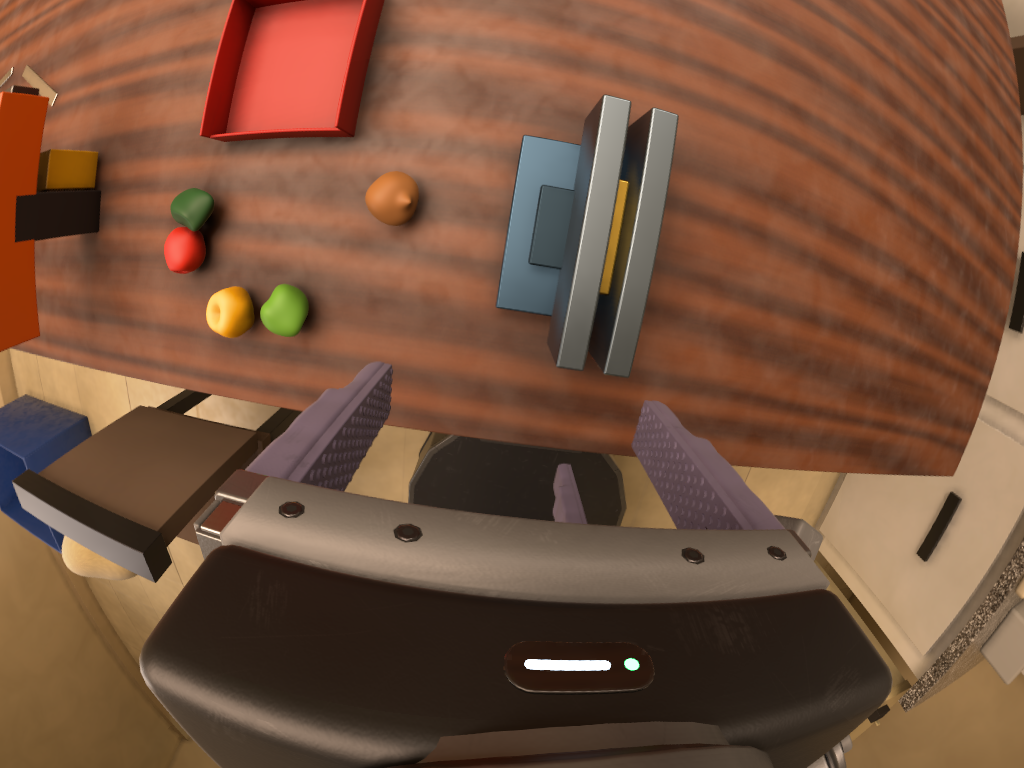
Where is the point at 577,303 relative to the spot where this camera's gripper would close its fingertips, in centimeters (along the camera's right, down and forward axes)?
(4.1, -6.3, 9.0)

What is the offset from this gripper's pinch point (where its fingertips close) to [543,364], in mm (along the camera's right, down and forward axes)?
(26, -28, 193)

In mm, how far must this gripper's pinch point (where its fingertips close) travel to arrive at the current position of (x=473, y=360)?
196

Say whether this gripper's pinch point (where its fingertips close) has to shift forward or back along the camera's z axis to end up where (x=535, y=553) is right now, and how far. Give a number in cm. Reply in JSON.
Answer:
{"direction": "back", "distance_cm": 12.0}

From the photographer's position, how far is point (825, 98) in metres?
0.286

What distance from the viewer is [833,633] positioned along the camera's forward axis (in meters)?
0.048

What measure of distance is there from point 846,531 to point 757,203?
162.0 cm

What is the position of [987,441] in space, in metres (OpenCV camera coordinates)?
(1.420, 0.172, 0.694)

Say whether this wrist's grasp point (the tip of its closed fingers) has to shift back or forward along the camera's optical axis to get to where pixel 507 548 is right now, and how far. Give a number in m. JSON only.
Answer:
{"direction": "back", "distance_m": 0.119}

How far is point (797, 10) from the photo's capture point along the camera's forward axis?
0.823 feet

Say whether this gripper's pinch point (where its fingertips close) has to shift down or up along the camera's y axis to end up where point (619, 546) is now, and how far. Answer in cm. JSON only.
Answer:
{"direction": "down", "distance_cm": 1.8}

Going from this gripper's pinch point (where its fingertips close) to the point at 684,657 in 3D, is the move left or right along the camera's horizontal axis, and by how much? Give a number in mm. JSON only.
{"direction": "right", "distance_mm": 21}

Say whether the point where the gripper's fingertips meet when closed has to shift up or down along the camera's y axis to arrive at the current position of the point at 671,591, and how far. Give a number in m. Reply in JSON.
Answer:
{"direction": "down", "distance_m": 0.023}

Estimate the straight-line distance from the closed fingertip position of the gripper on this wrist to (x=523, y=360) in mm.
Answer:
194

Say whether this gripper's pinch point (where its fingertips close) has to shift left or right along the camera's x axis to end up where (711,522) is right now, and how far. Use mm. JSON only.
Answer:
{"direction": "right", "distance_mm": 57}

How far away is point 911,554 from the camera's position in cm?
91.1

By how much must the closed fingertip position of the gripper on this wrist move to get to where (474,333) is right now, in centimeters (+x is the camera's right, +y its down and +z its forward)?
(-3.5, -5.4, 18.2)

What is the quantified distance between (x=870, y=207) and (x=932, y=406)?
0.328 m

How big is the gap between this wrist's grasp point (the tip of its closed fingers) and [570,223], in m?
0.182

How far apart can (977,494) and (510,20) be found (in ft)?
5.238
